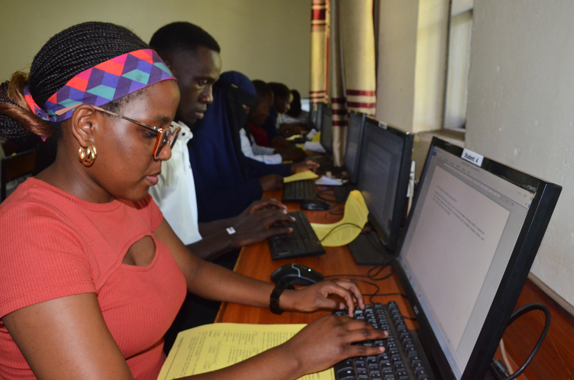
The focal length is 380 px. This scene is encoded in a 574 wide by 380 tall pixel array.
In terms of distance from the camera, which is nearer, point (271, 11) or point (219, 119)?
point (219, 119)

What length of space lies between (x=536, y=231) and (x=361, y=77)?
173cm

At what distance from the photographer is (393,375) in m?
0.67

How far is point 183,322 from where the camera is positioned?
4.47 feet

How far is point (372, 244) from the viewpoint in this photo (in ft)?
4.36

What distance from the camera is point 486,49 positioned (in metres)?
1.01

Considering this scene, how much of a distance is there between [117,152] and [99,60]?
171mm

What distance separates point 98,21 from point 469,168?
0.74 meters

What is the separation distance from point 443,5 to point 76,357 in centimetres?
189

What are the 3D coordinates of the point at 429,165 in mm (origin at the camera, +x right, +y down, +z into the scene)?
(309, -53, 832)

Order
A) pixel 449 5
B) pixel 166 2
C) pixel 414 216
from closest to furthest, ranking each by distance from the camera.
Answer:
1. pixel 414 216
2. pixel 449 5
3. pixel 166 2

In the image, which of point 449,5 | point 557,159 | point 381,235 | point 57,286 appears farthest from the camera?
point 449,5

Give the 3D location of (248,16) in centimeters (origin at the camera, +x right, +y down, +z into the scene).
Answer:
(-56, -249, 550)

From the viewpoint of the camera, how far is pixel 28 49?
255cm

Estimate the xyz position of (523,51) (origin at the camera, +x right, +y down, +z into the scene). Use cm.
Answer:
(52, -30, 84)

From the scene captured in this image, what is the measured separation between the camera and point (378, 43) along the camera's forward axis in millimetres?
2170

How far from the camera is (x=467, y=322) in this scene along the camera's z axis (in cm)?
55

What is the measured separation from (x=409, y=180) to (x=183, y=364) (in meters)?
0.94

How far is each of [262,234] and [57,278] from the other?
2.88 ft

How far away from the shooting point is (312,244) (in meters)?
1.32

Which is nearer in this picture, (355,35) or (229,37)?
(355,35)

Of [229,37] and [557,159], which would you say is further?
[229,37]

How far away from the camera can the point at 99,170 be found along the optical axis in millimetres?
718
